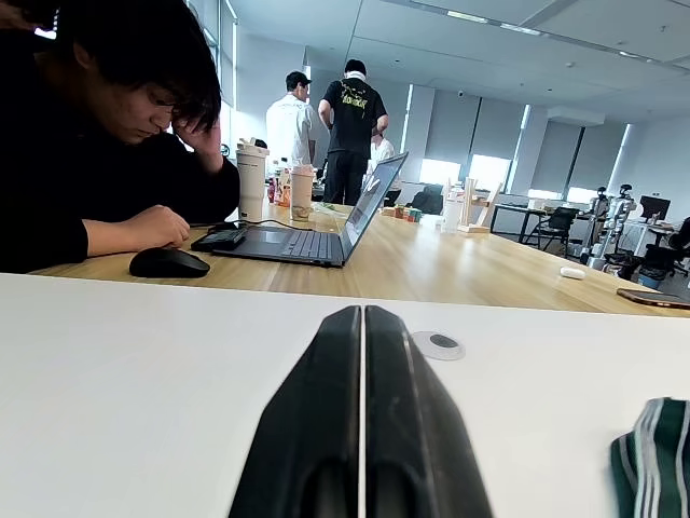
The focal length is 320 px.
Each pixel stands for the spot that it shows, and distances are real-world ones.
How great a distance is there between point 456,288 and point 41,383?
511mm

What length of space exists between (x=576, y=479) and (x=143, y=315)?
0.375m

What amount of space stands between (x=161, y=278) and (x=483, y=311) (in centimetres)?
43.1

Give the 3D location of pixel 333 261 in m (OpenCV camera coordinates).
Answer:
(-0.036, -0.038, 0.586)

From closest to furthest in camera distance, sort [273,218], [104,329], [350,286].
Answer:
1. [104,329]
2. [350,286]
3. [273,218]

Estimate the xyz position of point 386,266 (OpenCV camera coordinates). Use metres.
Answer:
(0.064, -0.032, 0.635)

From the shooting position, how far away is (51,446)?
0.585 ft

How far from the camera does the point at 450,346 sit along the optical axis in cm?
33.5

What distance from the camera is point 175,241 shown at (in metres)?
0.574

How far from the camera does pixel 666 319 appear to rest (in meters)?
0.488

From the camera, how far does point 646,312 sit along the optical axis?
55.2 centimetres

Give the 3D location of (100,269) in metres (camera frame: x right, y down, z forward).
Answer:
(-0.339, -0.018, 0.439)

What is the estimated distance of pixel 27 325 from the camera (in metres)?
0.283

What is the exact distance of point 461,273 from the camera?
25.32 inches

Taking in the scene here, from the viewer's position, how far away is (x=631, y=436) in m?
0.223

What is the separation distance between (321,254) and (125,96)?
1.256 feet

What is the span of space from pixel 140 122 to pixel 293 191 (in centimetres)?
50.3

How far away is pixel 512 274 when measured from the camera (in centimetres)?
67.6

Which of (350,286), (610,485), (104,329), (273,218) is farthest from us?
(273,218)

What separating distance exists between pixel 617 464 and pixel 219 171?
821 millimetres

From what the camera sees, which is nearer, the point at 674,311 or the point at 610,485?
the point at 610,485

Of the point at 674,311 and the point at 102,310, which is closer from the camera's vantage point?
the point at 102,310

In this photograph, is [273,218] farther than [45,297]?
Yes
